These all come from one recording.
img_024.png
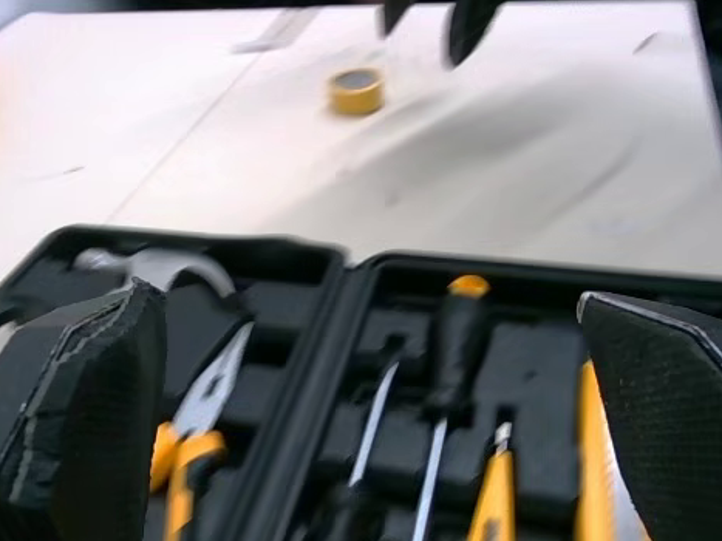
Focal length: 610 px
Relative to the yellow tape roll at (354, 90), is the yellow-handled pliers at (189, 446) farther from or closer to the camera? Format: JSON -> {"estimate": "closer"}
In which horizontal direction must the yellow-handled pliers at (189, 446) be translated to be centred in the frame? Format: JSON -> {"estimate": "right"}
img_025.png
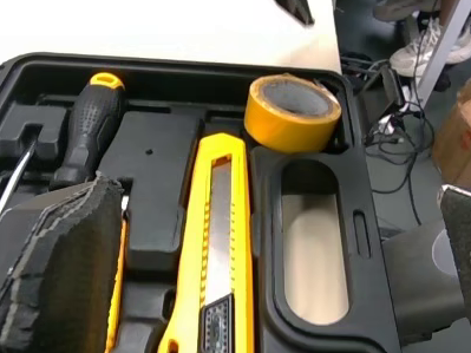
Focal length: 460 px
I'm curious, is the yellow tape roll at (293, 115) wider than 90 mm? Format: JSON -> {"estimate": false}
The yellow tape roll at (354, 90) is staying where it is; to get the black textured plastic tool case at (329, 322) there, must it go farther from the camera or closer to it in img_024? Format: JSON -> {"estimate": "farther"}
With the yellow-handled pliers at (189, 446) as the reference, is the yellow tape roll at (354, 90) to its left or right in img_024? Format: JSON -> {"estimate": "right"}
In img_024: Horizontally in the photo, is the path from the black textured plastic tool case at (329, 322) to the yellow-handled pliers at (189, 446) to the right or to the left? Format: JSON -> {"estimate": "left"}
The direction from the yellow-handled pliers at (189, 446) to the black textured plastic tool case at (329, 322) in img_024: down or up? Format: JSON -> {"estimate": "up"}
